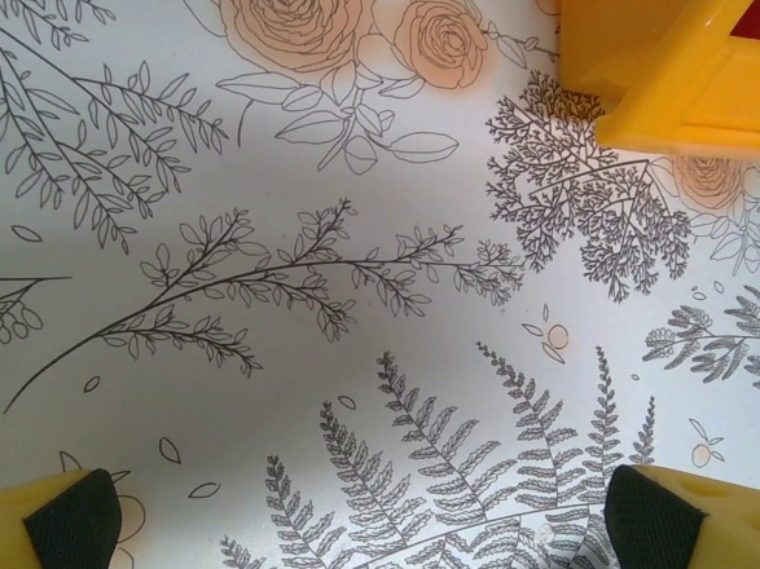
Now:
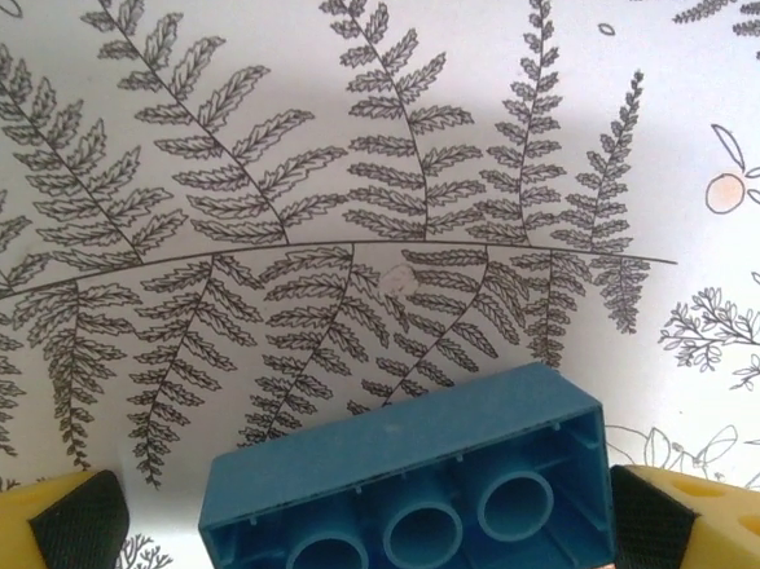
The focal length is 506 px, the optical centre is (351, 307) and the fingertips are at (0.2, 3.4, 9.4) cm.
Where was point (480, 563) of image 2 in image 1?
out of view
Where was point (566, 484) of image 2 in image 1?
out of view
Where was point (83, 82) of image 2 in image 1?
[383, 440]
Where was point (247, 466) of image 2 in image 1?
out of view
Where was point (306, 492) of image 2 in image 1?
out of view
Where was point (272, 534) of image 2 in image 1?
out of view
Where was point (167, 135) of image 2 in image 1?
[425, 465]
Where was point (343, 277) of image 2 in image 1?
[515, 537]
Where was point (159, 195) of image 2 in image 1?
[419, 502]
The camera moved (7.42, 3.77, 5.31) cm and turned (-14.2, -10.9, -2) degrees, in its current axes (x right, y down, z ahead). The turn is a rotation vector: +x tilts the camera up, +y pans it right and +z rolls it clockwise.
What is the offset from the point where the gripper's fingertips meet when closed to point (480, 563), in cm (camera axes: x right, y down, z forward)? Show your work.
In image 1: out of view, so can't triangulate
Depth by eye: about 8.8 cm
Right of the camera = (x - centre x) * depth / focal length = (480 - 351) * 8.8 / 506 = 2.2 cm
Down from the camera = (y - centre y) * depth / focal length = (563 - 307) * 8.8 / 506 = 4.5 cm
Offset = (right, down, depth) - fingertips = (2.2, 4.5, 8.8) - (0.2, 3.4, 9.4) = (2.0, 1.1, -0.6) cm
If I closed now, would that point be between the fingertips? maybe
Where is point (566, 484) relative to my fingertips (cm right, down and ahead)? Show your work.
In image 1: out of view, so can't triangulate
Depth by eye: about 9.2 cm
Right of the camera = (x - centre x) * depth / focal length = (566 - 351) * 9.2 / 506 = 3.9 cm
Down from the camera = (y - centre y) * depth / focal length = (484 - 307) * 9.2 / 506 = 3.2 cm
Offset = (right, down, depth) - fingertips = (3.9, 3.2, 9.2) - (0.2, 3.4, 9.4) = (3.7, -0.2, -0.2) cm
If I closed now, would that point be between the fingertips? maybe
